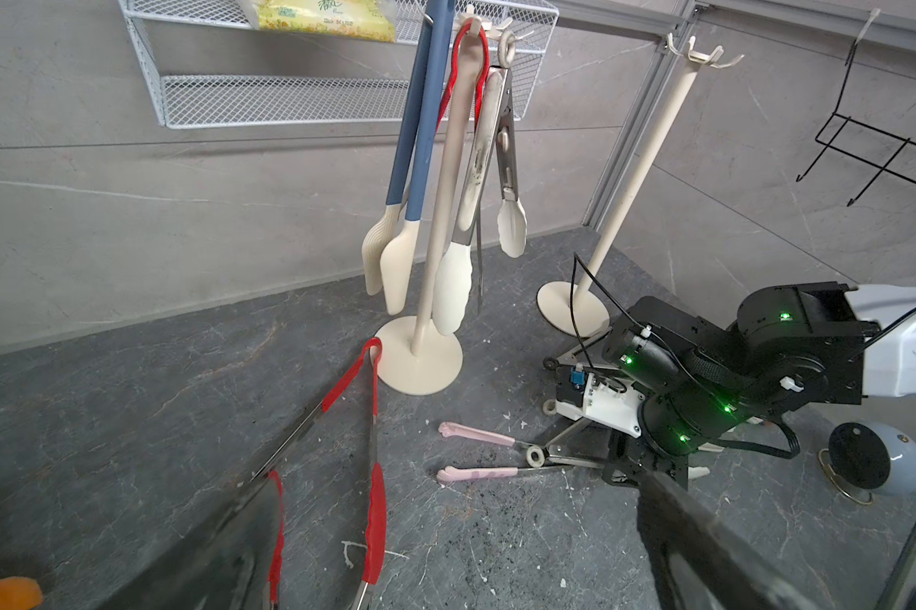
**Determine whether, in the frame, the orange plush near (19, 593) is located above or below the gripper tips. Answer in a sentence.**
The orange plush near (19, 593) appears below the gripper tips in the frame.

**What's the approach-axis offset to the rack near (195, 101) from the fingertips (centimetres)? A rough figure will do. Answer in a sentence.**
In the gripper's forward direction, the gap from the tips to the rack near (195, 101) measures 35cm.

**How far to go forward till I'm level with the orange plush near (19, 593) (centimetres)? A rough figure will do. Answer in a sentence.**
The axial distance from the jaws to the orange plush near (19, 593) is 10cm.

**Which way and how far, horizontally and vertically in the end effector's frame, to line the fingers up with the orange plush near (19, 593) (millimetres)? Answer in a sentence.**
In the gripper's frame, pointing the fingers straight at the orange plush near (19, 593) calls for a shift of 344mm to the left and 243mm down.

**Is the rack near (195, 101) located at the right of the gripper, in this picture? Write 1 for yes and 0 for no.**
0

